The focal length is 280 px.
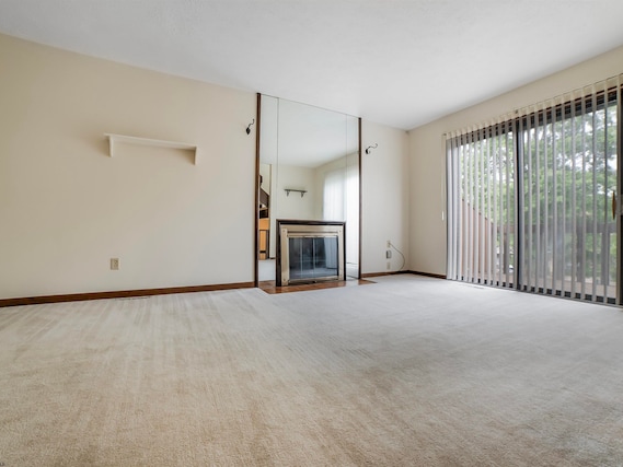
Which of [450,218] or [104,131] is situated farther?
[450,218]

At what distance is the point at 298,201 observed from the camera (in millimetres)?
3793

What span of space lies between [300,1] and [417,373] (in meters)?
2.55

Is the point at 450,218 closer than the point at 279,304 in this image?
No

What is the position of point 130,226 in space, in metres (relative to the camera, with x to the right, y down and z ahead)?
(-1.83, -0.07, 2.85)

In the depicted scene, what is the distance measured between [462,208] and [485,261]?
788mm

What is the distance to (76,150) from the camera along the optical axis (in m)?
2.64

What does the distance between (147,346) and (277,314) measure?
97cm

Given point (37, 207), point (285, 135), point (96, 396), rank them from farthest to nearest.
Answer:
1. point (285, 135)
2. point (37, 207)
3. point (96, 396)

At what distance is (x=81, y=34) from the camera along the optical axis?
242cm

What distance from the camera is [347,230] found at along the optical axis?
13.9ft

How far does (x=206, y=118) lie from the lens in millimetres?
3206

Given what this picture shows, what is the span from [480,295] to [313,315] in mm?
1958

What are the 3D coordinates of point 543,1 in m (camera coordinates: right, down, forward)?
(1.68, -1.68, 2.07)

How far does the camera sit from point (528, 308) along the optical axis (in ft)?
8.31

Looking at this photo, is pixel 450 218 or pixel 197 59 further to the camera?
pixel 450 218

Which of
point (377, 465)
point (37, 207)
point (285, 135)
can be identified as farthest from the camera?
point (285, 135)

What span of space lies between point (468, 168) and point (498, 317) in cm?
234

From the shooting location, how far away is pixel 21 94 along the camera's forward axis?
246cm

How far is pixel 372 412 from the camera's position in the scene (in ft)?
3.37

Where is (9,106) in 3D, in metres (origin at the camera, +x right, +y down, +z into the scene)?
(-2.62, -1.10, 2.42)

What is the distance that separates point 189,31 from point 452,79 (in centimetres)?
271

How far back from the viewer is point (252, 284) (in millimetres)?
3422
